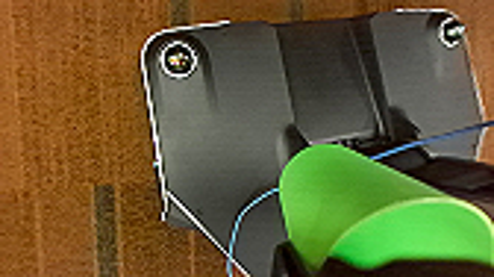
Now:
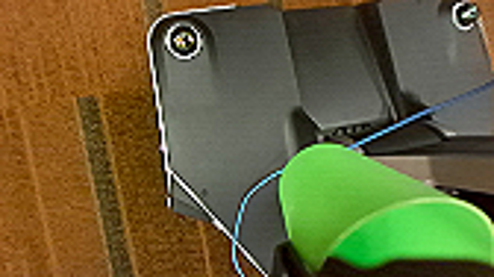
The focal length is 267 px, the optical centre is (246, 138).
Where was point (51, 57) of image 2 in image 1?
[75, 143]
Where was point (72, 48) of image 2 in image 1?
[97, 136]
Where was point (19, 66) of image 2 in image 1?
[42, 149]
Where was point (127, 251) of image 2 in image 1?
out of view
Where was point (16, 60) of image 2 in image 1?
[40, 143]
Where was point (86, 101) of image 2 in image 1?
[103, 189]
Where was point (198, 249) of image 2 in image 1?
out of view
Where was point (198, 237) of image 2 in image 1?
out of view
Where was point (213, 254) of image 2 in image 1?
out of view
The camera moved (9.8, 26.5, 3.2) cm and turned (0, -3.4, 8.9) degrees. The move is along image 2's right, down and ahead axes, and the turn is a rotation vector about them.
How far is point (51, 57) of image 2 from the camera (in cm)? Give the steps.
Same point in image 1: (75, 143)
Lens distortion: small
Without the rotation = (75, 143) rotated by (0, 3.4, -8.9) degrees = (99, 167)
Shift in y = 167 - 57 = 110 px
Pixels from centre = 167 - 138 = 29 px
Depth = (focal length · move down - pixels from centre · move ahead) / shift = (267 · 26.5 - 29 · 3.2) / 110 = (7075.5 - 92.8) / 110 = 6982.7 / 110 = 63.5 cm
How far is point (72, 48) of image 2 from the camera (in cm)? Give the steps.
Same point in image 1: (97, 136)
Lens distortion: small
Without the rotation = (97, 136) rotated by (0, 3.4, -8.9) degrees = (119, 157)
Shift in y = 157 - 48 = 109 px
Pixels from centre = 157 - 138 = 19 px
Depth = (focal length · move down - pixels from centre · move ahead) / shift = (267 · 26.5 - 19 · 3.2) / 109 = (7075.5 - 60.8) / 109 = 7014.7 / 109 = 64.4 cm
